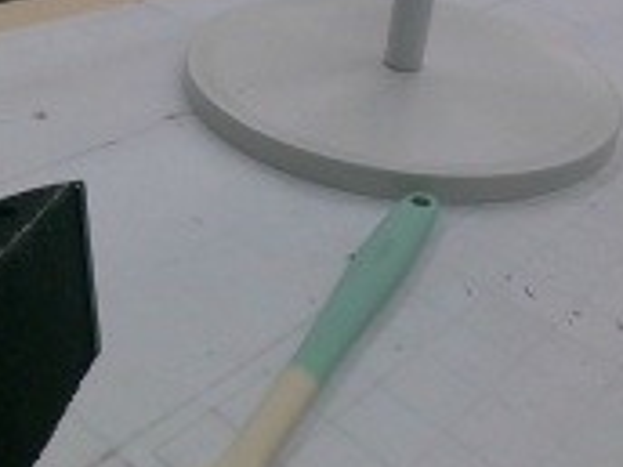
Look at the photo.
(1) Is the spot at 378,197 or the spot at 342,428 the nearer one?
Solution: spot at 342,428
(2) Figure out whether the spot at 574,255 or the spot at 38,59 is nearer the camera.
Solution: spot at 574,255
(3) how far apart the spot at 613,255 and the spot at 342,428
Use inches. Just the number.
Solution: 5
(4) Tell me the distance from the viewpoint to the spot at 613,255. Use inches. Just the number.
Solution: 11
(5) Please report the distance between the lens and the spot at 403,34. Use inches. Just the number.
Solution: 14
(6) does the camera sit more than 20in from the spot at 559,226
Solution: Nope.
